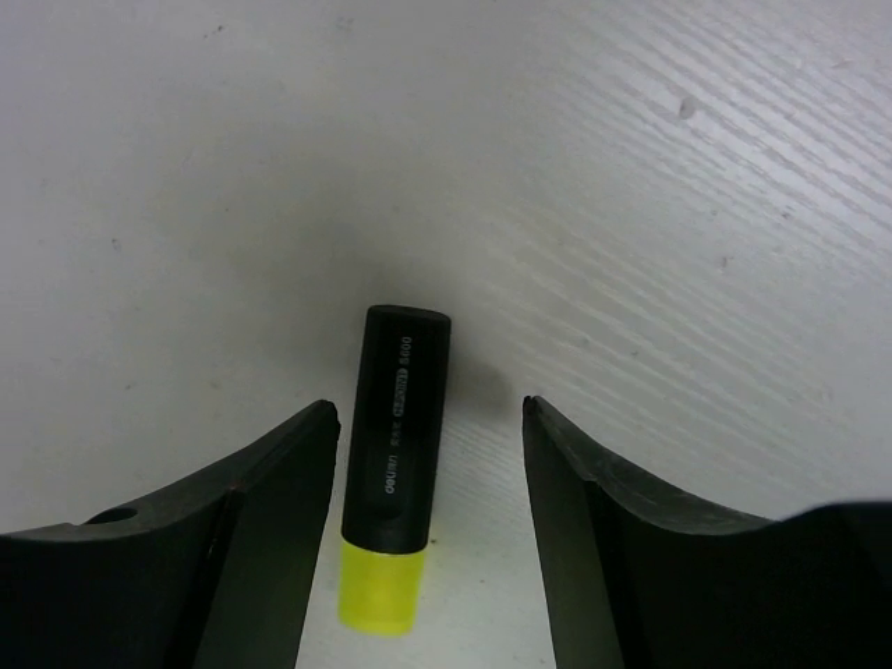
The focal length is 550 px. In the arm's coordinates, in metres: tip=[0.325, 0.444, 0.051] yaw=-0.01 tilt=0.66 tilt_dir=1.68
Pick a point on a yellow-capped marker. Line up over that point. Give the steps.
Yellow-capped marker: pixel (400, 390)
Where the gripper would land: (431, 404)
Error right in the picture: about -0.008 m
Error up in the picture: about 0.004 m
Picture right, in the arm's axes = (cos(yaw), sin(yaw)) = (cos(-0.01), sin(-0.01)) = (1.000, -0.010)
Picture up, in the arm's axes = (-sin(yaw), cos(yaw)) = (0.010, 1.000)
Move = error right * picture right + error up * picture up = -0.008 * (1.000, -0.010) + 0.004 * (0.010, 1.000) = (-0.008, 0.004) m
New position = tip + move = (0.325, 0.444) + (-0.008, 0.004) = (0.317, 0.448) m
Distance to move = sqrt((-0.008)^2 + 0.004^2) = 0.009 m
Already lined up (within 0.02 m)? 0.009 < 0.02, so yes
